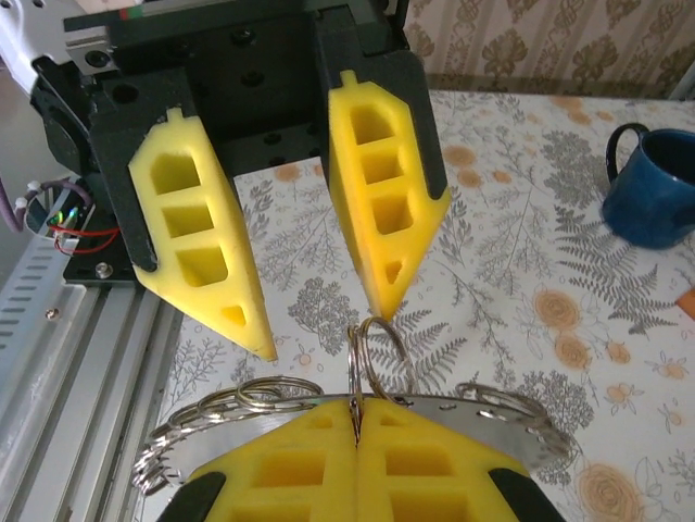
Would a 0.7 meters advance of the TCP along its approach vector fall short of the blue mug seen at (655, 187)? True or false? false
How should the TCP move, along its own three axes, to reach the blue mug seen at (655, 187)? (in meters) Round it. right: 0.27, down: 0.03 and forward: 0.29
